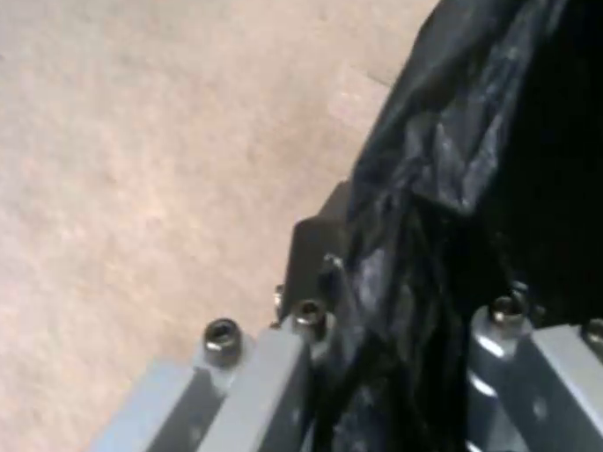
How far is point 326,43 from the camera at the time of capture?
0.416 metres

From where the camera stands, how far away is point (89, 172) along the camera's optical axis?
1.256ft

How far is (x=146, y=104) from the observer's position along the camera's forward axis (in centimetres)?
40.0

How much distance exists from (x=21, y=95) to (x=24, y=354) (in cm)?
18.1

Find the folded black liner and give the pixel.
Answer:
[427,195]

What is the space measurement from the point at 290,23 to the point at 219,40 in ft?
0.229

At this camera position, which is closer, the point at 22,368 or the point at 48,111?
the point at 22,368

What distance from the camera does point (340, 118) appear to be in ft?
1.290

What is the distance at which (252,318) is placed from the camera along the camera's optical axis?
1.112 feet

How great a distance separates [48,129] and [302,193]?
0.231 m

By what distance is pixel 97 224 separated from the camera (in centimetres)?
36.8

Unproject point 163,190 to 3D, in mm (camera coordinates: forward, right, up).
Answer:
(373, -116, 23)

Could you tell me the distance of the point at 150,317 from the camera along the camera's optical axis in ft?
1.125

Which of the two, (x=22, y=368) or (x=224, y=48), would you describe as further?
(x=224, y=48)

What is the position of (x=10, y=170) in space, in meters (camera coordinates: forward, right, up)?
(0.385, -0.250, 0.036)

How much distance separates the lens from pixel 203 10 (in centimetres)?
42.8

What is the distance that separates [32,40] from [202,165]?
0.199 m
